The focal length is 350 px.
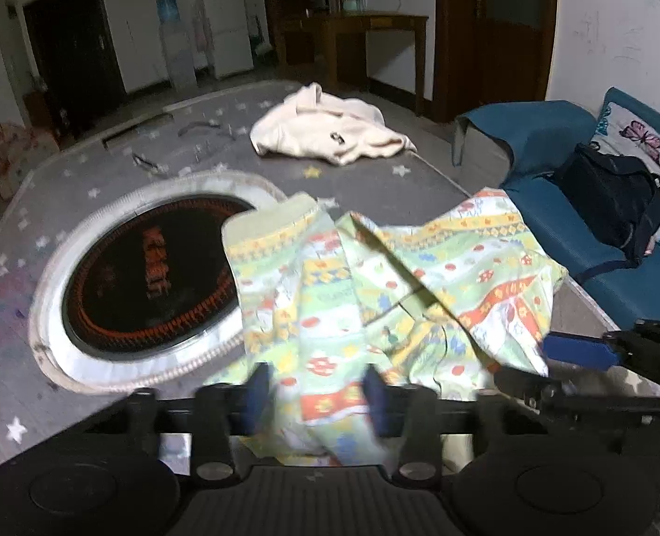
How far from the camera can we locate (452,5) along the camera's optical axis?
5.292 ft

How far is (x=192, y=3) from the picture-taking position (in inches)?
120.87

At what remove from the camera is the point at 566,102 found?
1088mm

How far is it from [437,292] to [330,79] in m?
2.040

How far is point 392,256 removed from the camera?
0.250 meters

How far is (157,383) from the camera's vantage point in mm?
219

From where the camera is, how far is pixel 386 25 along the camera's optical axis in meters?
1.753

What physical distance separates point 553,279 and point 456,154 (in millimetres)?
992

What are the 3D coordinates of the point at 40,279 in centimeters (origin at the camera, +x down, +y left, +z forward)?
(0.8, 34.7, 31.1)

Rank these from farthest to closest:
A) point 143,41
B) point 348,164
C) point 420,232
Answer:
point 143,41 > point 348,164 > point 420,232

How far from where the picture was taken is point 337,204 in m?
0.363

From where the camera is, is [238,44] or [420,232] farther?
[238,44]

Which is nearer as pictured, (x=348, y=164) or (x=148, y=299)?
(x=148, y=299)

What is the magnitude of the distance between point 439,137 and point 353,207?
1989 millimetres

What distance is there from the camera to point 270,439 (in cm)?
16.4

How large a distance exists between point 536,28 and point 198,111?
1833 mm

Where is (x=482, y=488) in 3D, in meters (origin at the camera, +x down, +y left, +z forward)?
(0.039, -0.028, 0.049)

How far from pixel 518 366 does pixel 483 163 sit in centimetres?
100.1

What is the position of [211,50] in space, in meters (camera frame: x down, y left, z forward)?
(-2.623, 1.375, 3.400)

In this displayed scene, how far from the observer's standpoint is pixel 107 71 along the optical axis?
3.165 meters

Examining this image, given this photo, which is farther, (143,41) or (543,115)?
(143,41)

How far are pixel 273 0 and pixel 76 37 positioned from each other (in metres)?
2.503

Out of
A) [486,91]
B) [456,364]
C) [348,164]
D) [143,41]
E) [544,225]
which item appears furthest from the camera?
[143,41]
